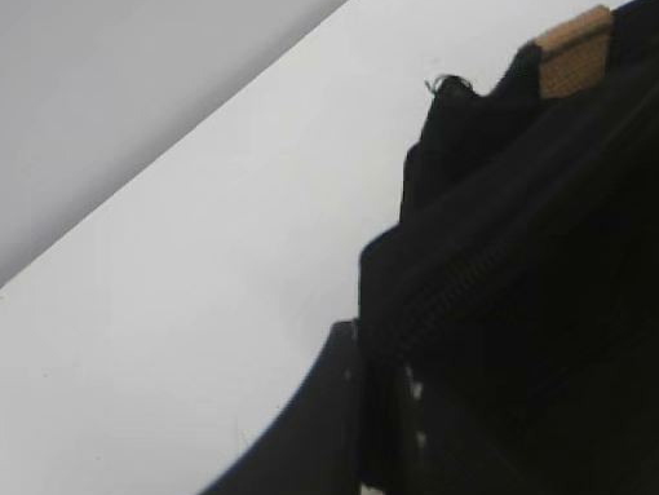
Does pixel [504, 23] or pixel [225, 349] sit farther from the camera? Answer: pixel [504, 23]
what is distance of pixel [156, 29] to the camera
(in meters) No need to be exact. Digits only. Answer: 0.42
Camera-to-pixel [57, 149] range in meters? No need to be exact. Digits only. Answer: 0.41
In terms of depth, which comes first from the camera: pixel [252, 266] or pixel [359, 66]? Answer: pixel [252, 266]
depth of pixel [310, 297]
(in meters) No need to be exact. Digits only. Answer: 0.37
